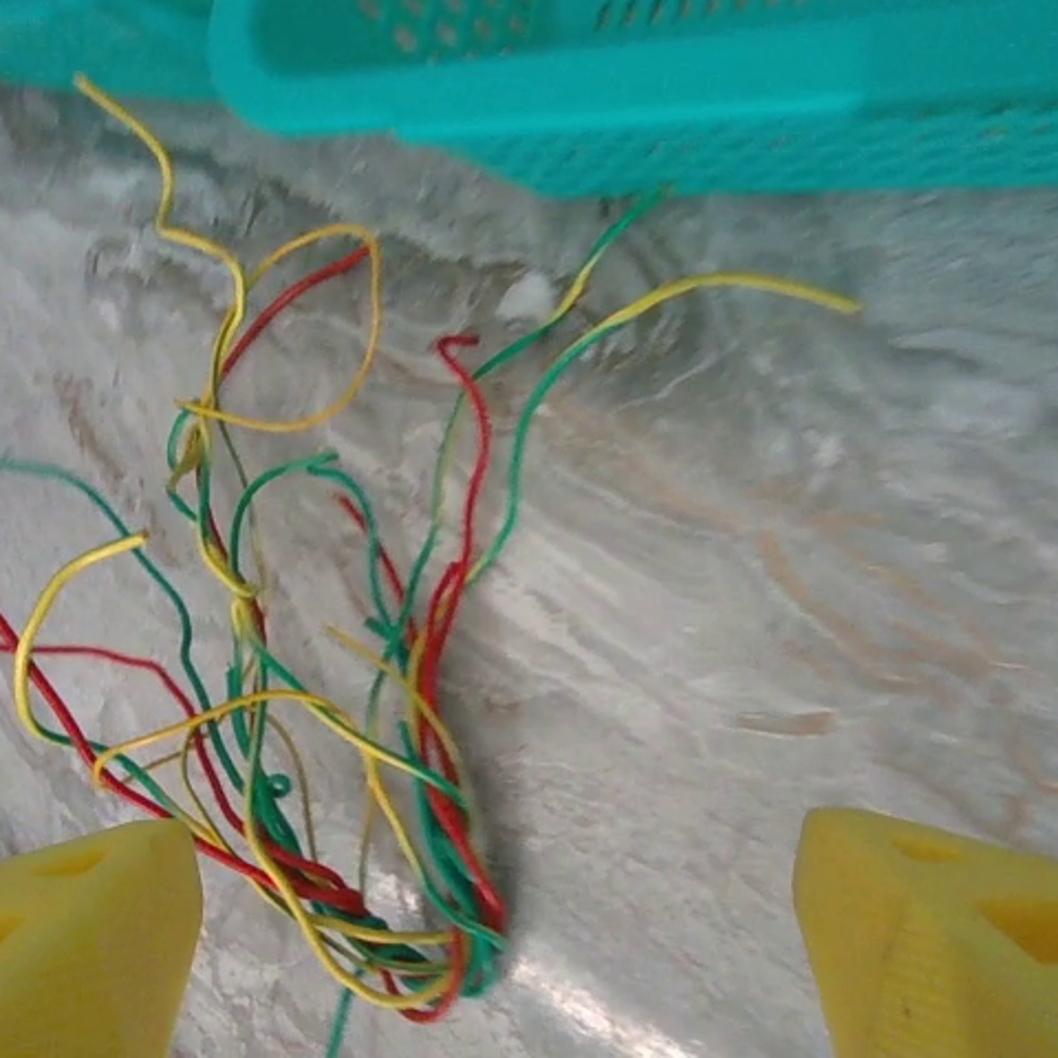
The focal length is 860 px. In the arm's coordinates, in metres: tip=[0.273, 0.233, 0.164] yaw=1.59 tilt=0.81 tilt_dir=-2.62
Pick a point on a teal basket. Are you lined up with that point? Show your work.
Teal basket: pixel (580, 98)
Going straight down, the gripper lands at: (758, 788)
Gap right in the image ~ 0.000 m
Gap up in the image ~ 0.125 m
Image right, in the arm's axes = (cos(yaw), sin(yaw)) = (cos(1.59), sin(1.59)) = (-0.019, 1.000)
Image up, in the arm's axes = (-sin(yaw), cos(yaw)) = (-1.000, -0.019)
Move = gap right * image right + gap up * image up = 0.000 * (-0.019, 1.000) + 0.125 * (-1.000, -0.019) = (-0.125, -0.002) m
Target = tip + move = (0.273, 0.233) + (-0.125, -0.002) = (0.148, 0.231) m
Length of the move = sqrt((-0.125)**2 + (-0.002)**2) = 0.125 m
Lined up (within 0.02 m)? 0.125 >= 0.02, so no
